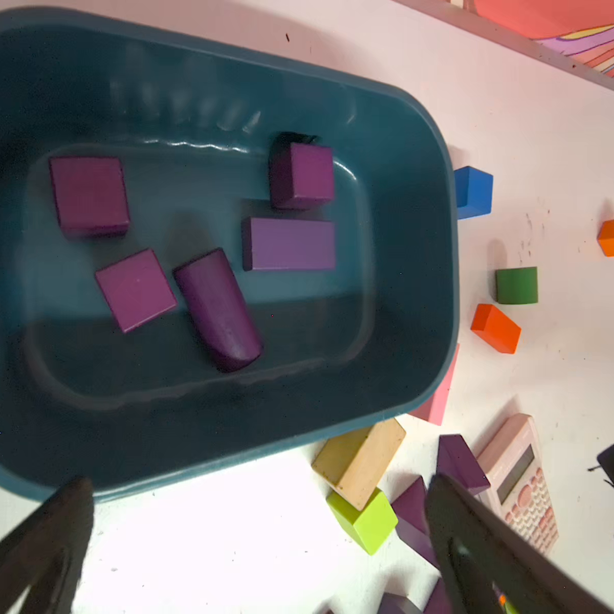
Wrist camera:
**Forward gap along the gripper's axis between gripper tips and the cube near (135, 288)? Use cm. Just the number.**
8.3

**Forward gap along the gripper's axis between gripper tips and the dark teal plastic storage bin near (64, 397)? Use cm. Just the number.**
7.0

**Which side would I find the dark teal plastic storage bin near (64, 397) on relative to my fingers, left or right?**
left

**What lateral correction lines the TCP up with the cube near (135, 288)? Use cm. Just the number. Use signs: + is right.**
-5.7

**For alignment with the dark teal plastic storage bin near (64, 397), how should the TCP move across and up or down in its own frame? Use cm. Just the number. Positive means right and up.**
[-9.6, -2.9]

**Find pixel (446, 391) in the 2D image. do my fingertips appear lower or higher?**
lower

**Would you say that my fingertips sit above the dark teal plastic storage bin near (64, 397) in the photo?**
no

